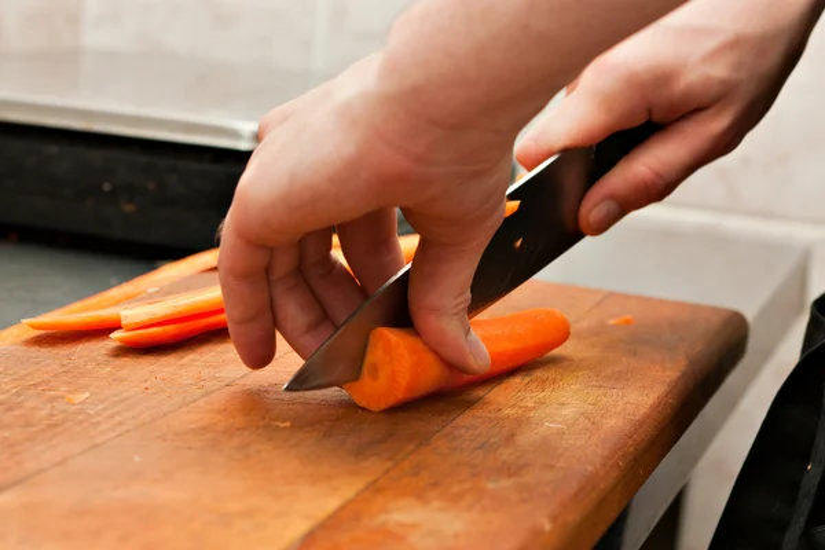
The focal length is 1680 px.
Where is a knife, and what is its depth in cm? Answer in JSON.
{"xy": [498, 260], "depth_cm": 68.7}
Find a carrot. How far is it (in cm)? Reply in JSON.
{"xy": [432, 376], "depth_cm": 62.8}
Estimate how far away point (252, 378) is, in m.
0.663
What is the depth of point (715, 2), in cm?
72.2
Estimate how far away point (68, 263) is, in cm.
86.6
